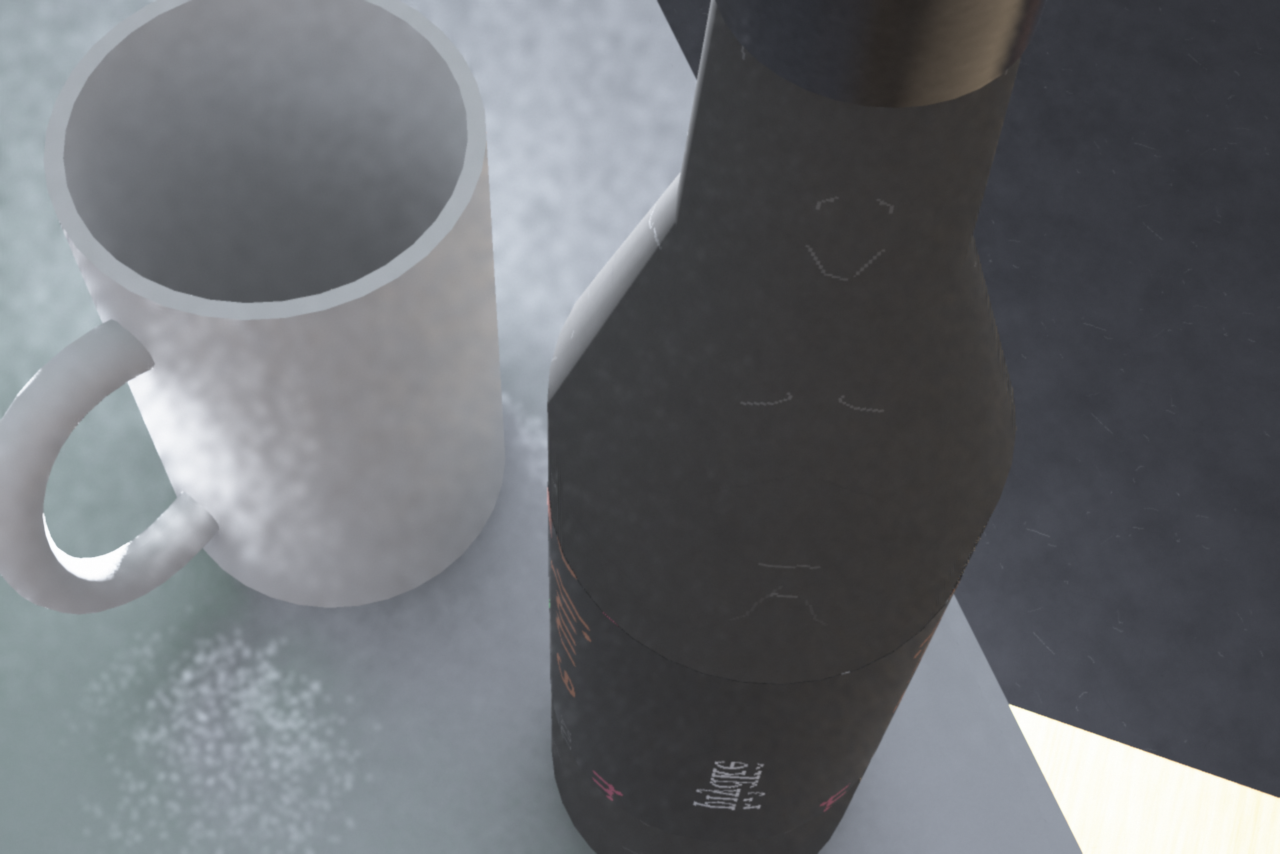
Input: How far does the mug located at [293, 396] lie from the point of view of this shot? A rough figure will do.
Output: Around 0.28 m
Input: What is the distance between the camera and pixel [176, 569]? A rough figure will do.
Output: Around 0.33 m
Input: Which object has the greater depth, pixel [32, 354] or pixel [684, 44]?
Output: Pixel [684, 44]
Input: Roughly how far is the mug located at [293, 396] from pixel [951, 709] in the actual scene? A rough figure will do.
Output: Around 0.15 m
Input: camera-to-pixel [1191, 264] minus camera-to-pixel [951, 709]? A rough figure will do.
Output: Around 1.47 m
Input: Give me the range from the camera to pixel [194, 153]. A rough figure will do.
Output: Around 0.32 m
